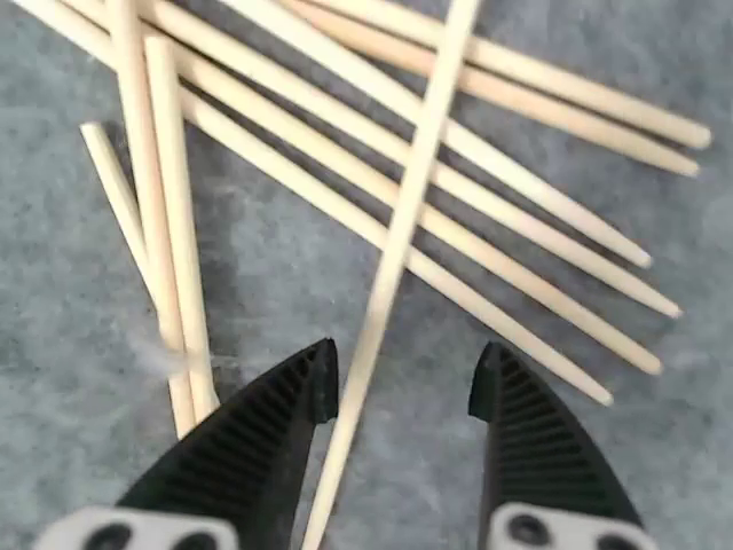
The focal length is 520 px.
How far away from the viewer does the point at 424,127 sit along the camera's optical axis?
0.434ft

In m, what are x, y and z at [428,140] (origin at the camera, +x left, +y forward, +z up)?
(-0.017, 0.133, 0.033)

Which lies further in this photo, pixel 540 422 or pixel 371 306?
pixel 371 306

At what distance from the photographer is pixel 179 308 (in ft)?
0.463

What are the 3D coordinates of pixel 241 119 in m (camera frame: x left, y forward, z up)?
(0.031, 0.133, 0.038)

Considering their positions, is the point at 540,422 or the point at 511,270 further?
the point at 511,270

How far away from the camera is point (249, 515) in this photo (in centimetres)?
8.1

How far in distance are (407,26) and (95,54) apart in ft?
0.242

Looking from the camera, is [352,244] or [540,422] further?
[352,244]

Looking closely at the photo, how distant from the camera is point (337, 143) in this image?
5.44 inches

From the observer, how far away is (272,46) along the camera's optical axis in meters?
0.129

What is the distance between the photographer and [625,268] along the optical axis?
0.161 metres

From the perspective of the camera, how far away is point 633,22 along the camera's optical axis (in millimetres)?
139

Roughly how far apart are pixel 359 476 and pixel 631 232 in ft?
0.372

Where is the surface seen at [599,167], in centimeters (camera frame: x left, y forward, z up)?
(-6.8, 15.0, 2.9)

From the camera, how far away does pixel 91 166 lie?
0.424 ft

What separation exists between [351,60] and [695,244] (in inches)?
4.72

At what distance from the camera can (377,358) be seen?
0.155m

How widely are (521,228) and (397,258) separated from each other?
0.121 ft

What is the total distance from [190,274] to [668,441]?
0.172 meters

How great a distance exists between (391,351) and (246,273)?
0.048m
